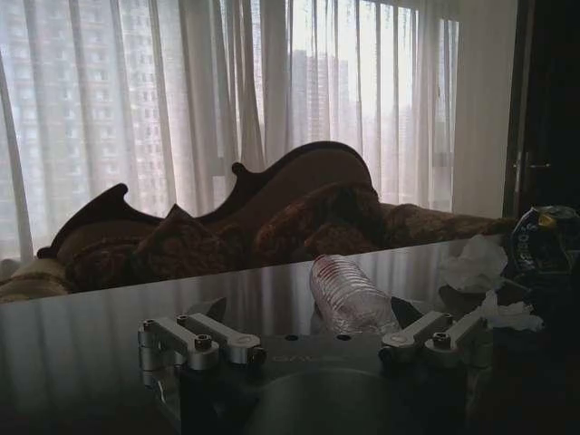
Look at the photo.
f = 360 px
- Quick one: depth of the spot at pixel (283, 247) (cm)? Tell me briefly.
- I'd say 158 centimetres.
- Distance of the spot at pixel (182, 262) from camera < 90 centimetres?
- no
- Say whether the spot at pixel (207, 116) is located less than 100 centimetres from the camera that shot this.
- no
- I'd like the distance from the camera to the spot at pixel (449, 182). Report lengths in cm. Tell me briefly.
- I'd estimate 310 centimetres.
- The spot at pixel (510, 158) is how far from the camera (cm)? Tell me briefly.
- The camera is 207 centimetres from the spot at pixel (510, 158).
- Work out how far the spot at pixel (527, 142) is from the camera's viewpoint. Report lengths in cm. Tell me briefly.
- 199 centimetres or so.
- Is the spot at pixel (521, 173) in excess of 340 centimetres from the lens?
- no
